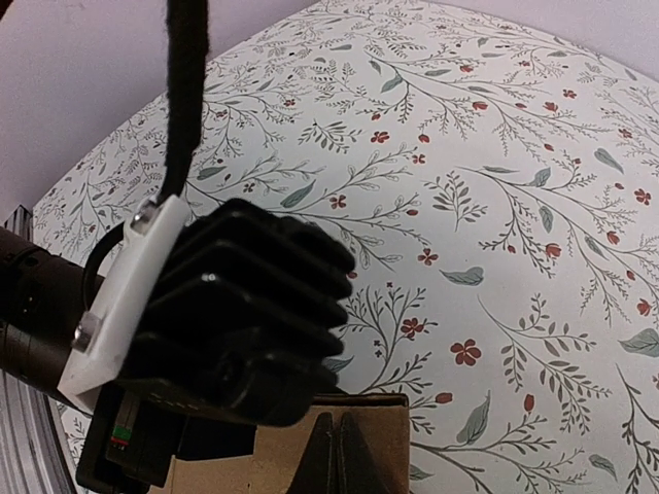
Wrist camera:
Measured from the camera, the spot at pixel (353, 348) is 20.3cm away.
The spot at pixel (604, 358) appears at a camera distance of 15.7cm.
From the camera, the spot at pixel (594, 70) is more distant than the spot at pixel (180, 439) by 20.5cm.
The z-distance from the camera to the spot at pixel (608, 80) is 28.3cm.
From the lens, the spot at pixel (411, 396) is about 17.9cm away.
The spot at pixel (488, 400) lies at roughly 16.7cm from the camera.
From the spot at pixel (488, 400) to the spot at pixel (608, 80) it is 37.5cm.
